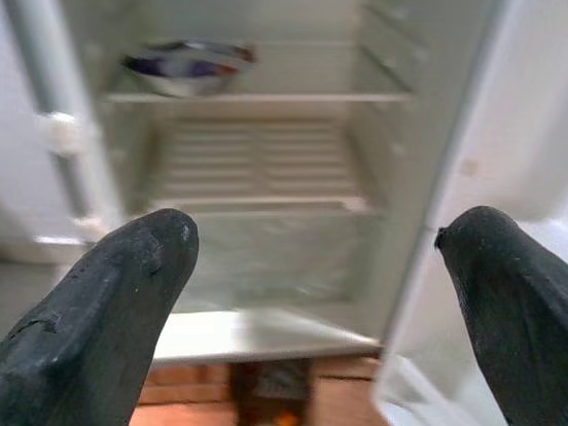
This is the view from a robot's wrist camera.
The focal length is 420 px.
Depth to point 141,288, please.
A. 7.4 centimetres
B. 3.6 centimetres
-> A
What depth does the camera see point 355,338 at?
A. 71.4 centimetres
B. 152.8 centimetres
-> A
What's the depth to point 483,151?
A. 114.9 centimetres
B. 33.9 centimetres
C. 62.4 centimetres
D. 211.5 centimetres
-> B
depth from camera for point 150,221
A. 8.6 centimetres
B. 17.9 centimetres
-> A
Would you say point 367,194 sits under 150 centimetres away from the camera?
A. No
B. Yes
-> B
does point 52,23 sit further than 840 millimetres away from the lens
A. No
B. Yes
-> A
